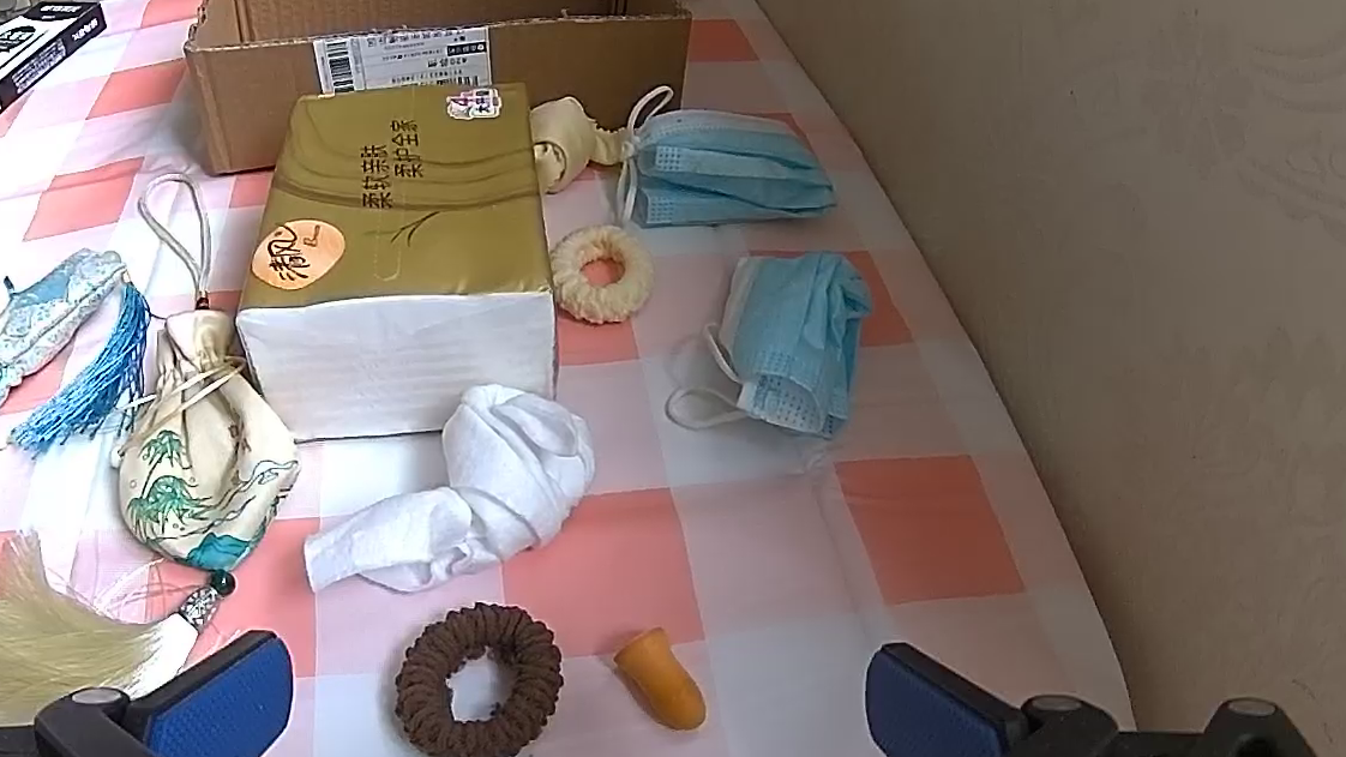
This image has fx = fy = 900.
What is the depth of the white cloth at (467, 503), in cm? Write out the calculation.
Actual size: about 7.5 cm
Opposite edges: (381, 585), (566, 410)
Size in pixels = sqrt((566 - 381)^2 + (585 - 410)^2) = 255 px
Depth = focal length * actual size / size in pixels = 900 * 7.5 / 255 = 26.5 cm
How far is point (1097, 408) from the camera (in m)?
0.278
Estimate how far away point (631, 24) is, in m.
0.374
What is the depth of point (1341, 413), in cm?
17.0
